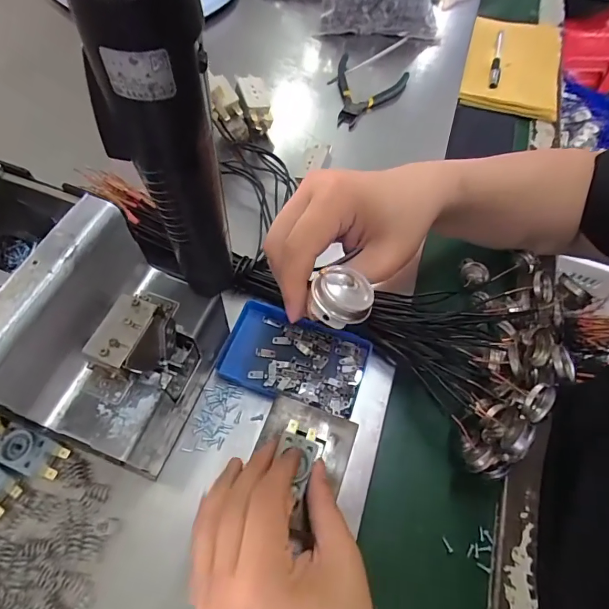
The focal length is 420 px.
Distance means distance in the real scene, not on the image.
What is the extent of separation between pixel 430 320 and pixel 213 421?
0.662 ft

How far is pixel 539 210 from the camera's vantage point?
36.5 cm

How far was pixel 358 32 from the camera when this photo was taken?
595mm

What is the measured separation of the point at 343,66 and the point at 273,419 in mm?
477

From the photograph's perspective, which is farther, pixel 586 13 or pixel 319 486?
pixel 586 13

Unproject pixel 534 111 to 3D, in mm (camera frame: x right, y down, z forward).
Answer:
(305, -256, 552)

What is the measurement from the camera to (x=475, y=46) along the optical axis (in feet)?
1.962

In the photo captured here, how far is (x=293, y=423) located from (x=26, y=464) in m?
0.189

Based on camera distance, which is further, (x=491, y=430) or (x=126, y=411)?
(x=491, y=430)

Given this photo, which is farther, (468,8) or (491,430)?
(468,8)

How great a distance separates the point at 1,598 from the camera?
0.262 metres

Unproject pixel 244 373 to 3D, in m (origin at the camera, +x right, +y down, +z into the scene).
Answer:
(-0.049, 0.057, 0.343)

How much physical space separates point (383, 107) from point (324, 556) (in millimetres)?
502

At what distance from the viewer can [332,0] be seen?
1.908ft

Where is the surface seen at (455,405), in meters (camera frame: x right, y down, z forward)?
(0.117, 0.078, 0.325)

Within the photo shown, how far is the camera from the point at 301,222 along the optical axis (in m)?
0.230

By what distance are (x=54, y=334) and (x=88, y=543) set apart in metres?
0.145

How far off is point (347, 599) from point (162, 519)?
167 millimetres

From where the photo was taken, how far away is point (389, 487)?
1.088ft

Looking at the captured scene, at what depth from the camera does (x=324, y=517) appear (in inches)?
9.80

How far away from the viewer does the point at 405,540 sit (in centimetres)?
31.5

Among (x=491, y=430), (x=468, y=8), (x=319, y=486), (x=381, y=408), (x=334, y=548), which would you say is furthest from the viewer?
(x=468, y=8)

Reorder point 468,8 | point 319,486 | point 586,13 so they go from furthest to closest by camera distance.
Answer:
point 586,13
point 468,8
point 319,486
